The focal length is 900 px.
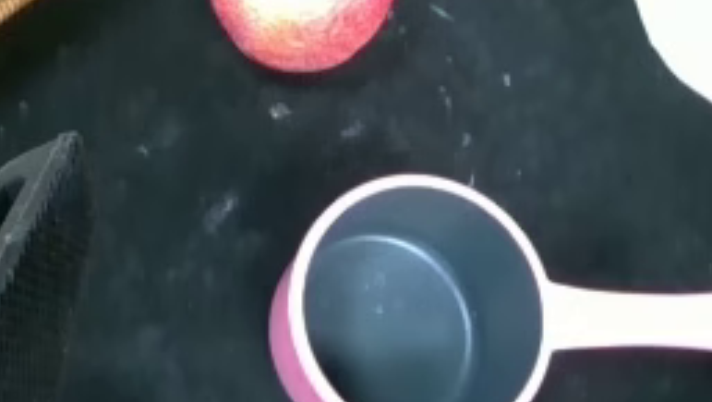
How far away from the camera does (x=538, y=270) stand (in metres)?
0.294

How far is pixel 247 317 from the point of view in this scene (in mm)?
320

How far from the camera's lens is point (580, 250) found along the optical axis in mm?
364

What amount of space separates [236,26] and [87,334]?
0.120 metres

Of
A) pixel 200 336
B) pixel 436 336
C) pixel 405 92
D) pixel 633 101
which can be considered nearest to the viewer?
pixel 200 336

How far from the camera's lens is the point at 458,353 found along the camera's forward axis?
0.334 meters

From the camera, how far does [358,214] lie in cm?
30.1

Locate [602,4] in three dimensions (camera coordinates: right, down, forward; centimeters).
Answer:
(11.2, -8.9, 40.4)

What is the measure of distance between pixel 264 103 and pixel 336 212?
8.3 centimetres

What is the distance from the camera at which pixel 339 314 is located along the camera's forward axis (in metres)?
0.328

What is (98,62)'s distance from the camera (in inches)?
13.08

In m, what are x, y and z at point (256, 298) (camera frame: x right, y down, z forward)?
(-0.036, 0.035, 0.322)

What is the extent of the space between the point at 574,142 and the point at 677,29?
0.260 feet

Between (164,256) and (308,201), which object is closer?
(164,256)

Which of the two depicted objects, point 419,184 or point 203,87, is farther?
point 203,87

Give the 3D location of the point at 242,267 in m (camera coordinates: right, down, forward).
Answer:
(-0.041, 0.024, 0.324)

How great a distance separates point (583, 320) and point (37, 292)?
0.226 meters

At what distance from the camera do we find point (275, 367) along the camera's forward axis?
1.038 feet

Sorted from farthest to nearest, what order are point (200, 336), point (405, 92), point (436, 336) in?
point (405, 92) → point (436, 336) → point (200, 336)

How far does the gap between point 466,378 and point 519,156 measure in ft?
0.315

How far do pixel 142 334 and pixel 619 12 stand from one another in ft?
0.829

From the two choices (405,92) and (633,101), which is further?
(633,101)

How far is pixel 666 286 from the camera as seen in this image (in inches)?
14.56
